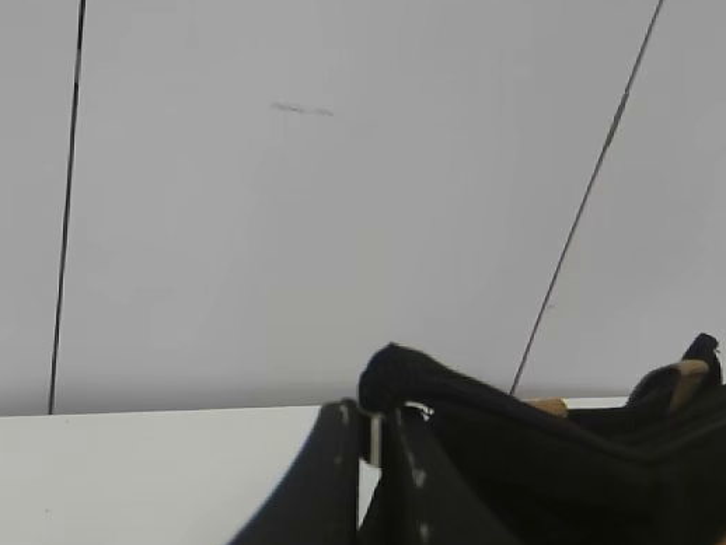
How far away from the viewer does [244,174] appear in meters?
0.437

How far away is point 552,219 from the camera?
545 mm

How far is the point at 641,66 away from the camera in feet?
1.662

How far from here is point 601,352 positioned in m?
0.643

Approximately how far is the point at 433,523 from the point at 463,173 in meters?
0.431

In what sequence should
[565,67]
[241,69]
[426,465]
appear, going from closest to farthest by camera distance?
[426,465] < [241,69] < [565,67]

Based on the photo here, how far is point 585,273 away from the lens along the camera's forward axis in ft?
1.927

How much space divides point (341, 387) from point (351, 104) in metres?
0.228

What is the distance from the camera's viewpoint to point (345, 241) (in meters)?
0.488

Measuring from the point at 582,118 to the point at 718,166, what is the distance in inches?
6.10

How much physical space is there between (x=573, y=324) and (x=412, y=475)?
0.551 meters

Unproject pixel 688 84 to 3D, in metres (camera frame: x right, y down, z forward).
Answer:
(0.247, -0.143, 0.530)

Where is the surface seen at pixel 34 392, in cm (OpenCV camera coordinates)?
(-21.7, 8.0, 45.6)

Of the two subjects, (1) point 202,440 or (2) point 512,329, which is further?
(2) point 512,329

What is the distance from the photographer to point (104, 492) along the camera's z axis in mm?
397

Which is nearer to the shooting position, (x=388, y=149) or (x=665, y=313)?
(x=388, y=149)

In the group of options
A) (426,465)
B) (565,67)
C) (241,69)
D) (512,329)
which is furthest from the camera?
(512,329)

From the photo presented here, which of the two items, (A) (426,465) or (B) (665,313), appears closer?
(A) (426,465)

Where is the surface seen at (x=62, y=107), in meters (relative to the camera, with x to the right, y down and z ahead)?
(-0.167, -0.092, 0.384)

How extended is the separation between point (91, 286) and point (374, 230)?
7.58 inches

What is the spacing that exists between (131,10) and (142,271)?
0.518 feet

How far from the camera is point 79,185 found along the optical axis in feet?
1.335

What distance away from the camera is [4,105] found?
0.374 m
